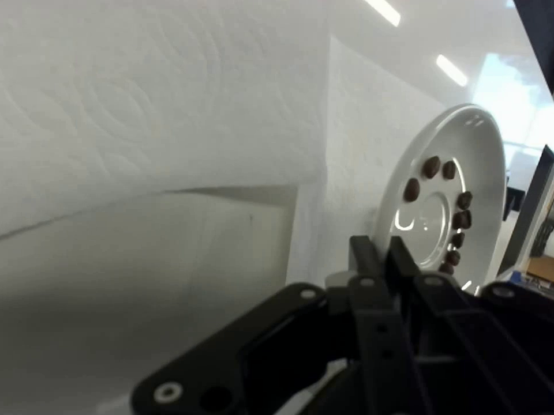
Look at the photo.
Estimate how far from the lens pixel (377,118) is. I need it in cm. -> 30.6 centimetres or so.
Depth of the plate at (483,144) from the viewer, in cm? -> Somewhere near 19.8 centimetres.
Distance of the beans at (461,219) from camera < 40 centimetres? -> Yep.
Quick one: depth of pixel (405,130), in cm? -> Looks like 35.1 centimetres.
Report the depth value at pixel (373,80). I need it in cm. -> Looks like 28.6 centimetres.
